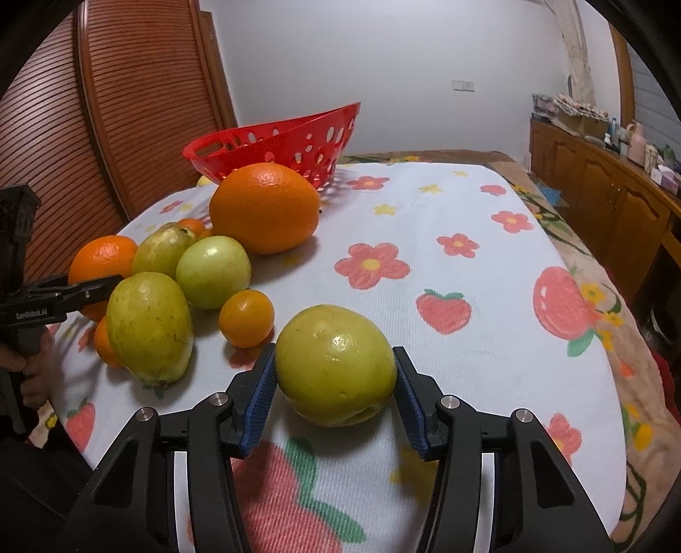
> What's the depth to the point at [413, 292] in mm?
166 mm.
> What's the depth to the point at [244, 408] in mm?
74 mm.
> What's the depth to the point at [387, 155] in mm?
1299 mm.
